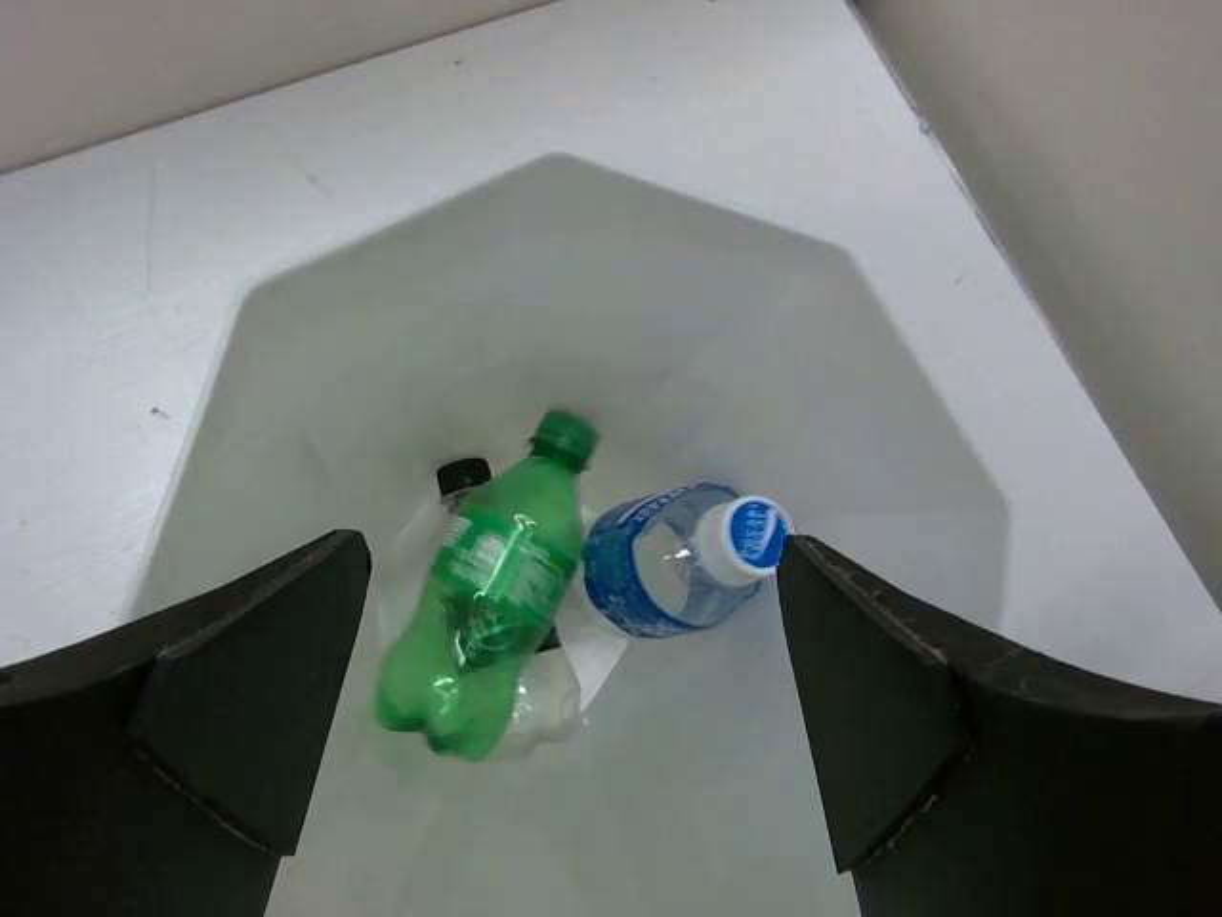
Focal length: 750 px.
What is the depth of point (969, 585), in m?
0.522
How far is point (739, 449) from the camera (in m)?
0.500
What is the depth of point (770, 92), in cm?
56.2
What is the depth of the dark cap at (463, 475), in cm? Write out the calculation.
Physical span ~ 3.2 cm
Edge pixels: (437, 485), (489, 467)
Span in the image = sqrt((489 - 437)**2 + (485 - 467)**2) = 55 px
Distance = focal length * physical span / span in the image = 750 * 3.2 / 55 = 43.6 cm
